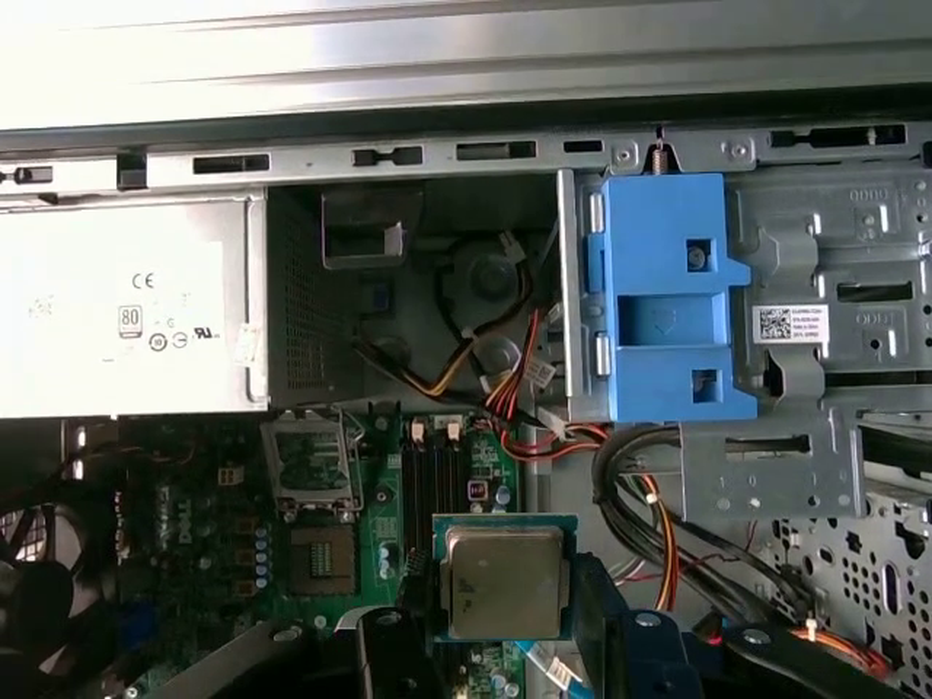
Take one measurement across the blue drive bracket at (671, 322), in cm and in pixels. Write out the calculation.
Physical span ~ 8.0 cm
Opposite edges: (664, 175), (676, 419)
Span in pixels = sqrt((676 - 664)**2 + (419 - 175)**2) = 244 px
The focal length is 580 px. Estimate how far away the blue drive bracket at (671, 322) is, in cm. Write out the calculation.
Depth = focal length * physical span / span in pixels = 580 * 8.0 / 244 = 19.0 cm
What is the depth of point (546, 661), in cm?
28.7
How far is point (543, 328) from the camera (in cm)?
34.8
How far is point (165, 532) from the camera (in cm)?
34.7
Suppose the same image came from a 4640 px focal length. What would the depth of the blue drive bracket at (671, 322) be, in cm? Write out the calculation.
Depth = focal length * physical span / span in pixels = 4640 * 8.0 / 244 = 152.1 cm
